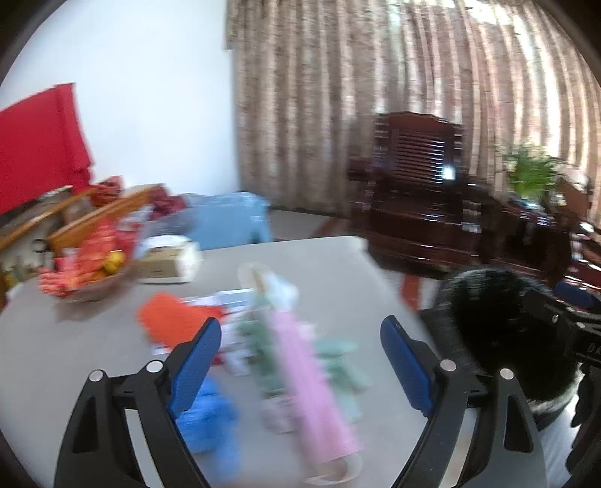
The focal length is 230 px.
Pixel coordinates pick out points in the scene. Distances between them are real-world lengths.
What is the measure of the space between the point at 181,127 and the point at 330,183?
1485 millimetres

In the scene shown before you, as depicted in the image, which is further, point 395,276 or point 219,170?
point 219,170

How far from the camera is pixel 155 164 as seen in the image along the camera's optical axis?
1.52 m

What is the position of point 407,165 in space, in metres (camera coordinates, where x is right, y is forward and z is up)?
(0.798, 1.500, 0.674)

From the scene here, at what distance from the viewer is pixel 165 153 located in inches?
62.21

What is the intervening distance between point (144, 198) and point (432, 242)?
5.525 ft

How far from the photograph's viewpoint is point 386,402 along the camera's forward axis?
0.20 metres

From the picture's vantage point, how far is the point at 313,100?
5.644 ft

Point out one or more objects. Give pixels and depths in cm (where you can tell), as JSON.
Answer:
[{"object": "grey table", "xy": [338, 263], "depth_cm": 46.1}, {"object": "white box", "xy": [169, 259], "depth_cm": 39.1}, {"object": "pink wrapper", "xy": [308, 379], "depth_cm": 19.2}, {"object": "blue stool", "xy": [233, 222], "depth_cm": 70.7}, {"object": "potted plant", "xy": [530, 173]}, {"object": "orange wrapper", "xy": [169, 319], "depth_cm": 25.2}]

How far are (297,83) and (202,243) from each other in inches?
76.08

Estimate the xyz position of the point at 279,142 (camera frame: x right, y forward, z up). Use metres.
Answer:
(-0.205, 2.051, 1.097)

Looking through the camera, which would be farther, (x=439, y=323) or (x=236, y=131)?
(x=236, y=131)

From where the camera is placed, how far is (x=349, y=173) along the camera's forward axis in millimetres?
1168

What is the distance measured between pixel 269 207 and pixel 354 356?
2.28 m

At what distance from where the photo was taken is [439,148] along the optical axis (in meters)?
1.34

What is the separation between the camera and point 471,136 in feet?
4.13

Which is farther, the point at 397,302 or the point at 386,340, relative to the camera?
the point at 397,302

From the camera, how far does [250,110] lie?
2.04 m
